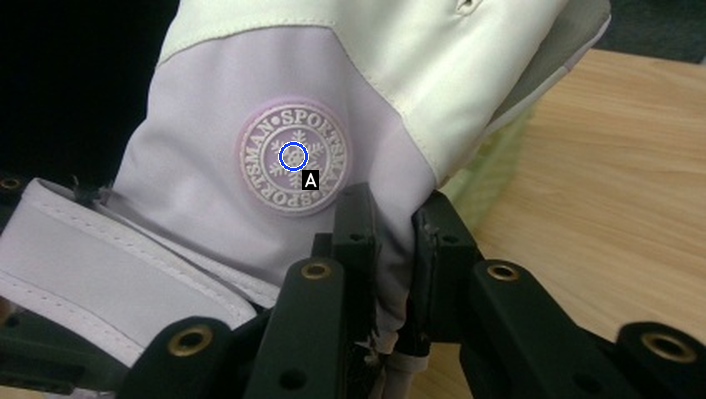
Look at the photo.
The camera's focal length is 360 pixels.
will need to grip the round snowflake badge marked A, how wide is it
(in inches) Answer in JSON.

{"estimate_in": 1.1}

